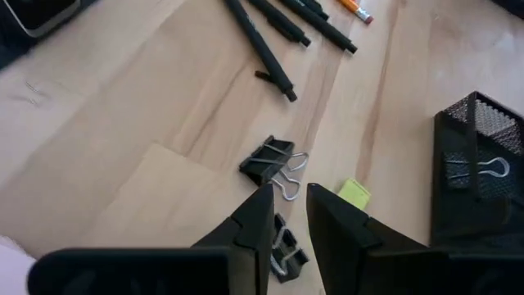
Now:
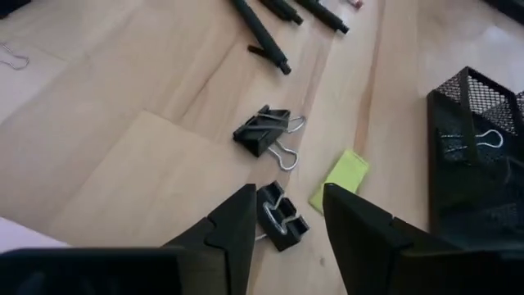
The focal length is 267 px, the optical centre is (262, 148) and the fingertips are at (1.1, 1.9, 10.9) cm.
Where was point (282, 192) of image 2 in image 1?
[284, 224]
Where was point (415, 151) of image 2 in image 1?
[419, 176]
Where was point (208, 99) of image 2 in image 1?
[216, 130]
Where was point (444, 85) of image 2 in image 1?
[452, 107]
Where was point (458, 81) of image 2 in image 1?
[467, 104]
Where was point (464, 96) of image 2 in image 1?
[471, 120]
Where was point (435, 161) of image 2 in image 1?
[438, 189]
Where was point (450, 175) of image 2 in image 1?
[453, 203]
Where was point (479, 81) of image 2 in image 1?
[488, 105]
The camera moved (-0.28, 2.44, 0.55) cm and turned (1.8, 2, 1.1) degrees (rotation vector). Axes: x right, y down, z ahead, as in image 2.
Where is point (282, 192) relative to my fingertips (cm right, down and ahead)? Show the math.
Same point in image 1: (284, 224)
Lens distortion: small
With the camera's turn undone = (284, 224) rotated by (-1.8, -2, -1.1) degrees = (276, 233)
Shift in y = 233 - 192 = 41 px
Pixels from centre = 233 - 148 = 85 px
Depth = (focal length * move down - pixels from centre * move ahead) / shift = (267 * 2.44 - 85 * 0.55) / 41 = (651.48 - 46.75) / 41 = 604.73 / 41 = 14.7 cm
Right of the camera = (x - centre x) * depth / focal length = (282 - 262) * 14.7 / 267 = 1.1 cm
Down from the camera = (y - centre y) * depth / focal length = (192 - 148) * 14.7 / 267 = 2.4 cm
Offset = (right, down, depth) - fingertips = (1.1, 2.4, 14.7) - (1.1, 1.9, 10.9) = (0.0, 0.5, 3.8) cm
Between the fingers? no
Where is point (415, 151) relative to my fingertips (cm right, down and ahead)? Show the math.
Same point in image 1: (419, 176)
Lens distortion: small
With the camera's turn undone = (419, 176) rotated by (-1.8, -2, -1.1) degrees = (408, 181)
Shift in y = 181 - 151 = 30 px
Pixels from centre = 181 - 148 = 33 px
Depth = (focal length * move down - pixels from centre * move ahead) / shift = (267 * 2.44 - 33 * 0.55) / 30 = (651.48 - 18.15) / 30 = 633.33 / 30 = 21.1 cm
Right of the camera = (x - centre x) * depth / focal length = (415 - 262) * 21.1 / 267 = 12.1 cm
Down from the camera = (y - centre y) * depth / focal length = (151 - 148) * 21.1 / 267 = 0.2 cm
Offset = (right, down, depth) - fingertips = (12.1, 0.2, 21.1) - (1.1, 1.9, 10.9) = (11.0, -1.7, 10.2) cm
Between the fingers? no
